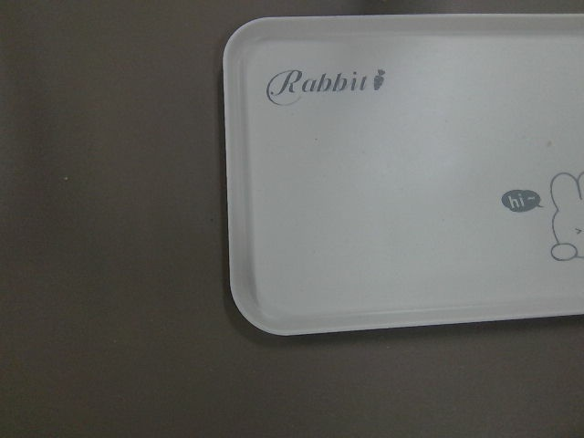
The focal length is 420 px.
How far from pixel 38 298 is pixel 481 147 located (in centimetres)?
31.3

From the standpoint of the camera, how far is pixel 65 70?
0.30m

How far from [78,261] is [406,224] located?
216 millimetres

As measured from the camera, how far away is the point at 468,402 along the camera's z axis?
26.6cm

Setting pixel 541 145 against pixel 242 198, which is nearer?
pixel 242 198

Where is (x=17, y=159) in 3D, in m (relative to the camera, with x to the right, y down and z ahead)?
(-0.183, -0.042, 0.282)

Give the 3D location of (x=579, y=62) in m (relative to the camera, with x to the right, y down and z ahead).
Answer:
(0.221, -0.122, 0.324)

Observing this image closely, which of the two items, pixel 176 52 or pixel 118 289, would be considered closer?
pixel 118 289

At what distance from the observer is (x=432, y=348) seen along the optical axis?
27.2 cm

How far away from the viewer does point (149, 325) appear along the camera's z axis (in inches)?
10.42

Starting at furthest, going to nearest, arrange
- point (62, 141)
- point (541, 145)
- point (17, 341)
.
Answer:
1. point (541, 145)
2. point (62, 141)
3. point (17, 341)

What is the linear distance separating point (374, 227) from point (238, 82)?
140 millimetres

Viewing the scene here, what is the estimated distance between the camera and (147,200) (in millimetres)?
282

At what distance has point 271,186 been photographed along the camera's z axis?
28.8cm

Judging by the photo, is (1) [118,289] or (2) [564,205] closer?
(1) [118,289]

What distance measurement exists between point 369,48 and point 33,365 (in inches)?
12.18

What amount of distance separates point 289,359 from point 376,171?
0.455 ft

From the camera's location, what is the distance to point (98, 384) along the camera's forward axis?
25.6 centimetres

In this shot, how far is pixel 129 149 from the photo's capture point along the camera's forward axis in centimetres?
28.8

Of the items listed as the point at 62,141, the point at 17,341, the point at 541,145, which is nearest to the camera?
the point at 17,341

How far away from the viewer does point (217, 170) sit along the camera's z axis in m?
0.29

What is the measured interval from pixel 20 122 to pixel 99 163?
0.06 metres

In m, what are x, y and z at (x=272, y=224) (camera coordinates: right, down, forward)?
(-0.013, 0.002, 0.283)
